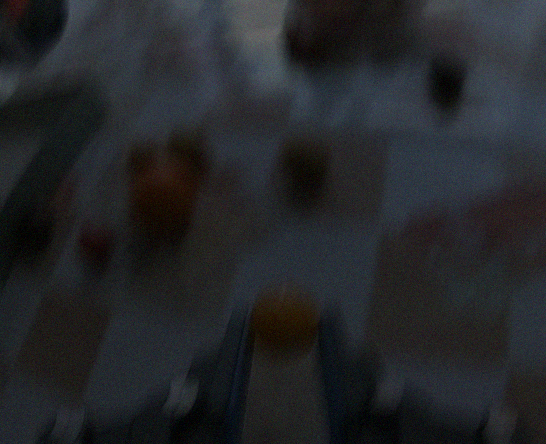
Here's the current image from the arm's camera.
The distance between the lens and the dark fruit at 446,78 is 21.0 centimeters.
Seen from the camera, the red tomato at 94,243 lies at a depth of 20.3 centimeters.
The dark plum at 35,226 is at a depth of 22.8 centimeters.
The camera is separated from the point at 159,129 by 27.3 centimeters.
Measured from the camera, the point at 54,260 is 22.7 centimeters away.
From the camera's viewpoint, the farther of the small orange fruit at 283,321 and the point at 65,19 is the point at 65,19.
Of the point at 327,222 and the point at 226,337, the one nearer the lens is the point at 226,337.
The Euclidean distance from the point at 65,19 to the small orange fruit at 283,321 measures 185.2 centimeters.
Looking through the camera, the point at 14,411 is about 17.0 centimeters away.
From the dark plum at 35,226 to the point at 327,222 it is 19.7 centimeters.
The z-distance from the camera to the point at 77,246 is 20.6 centimeters.
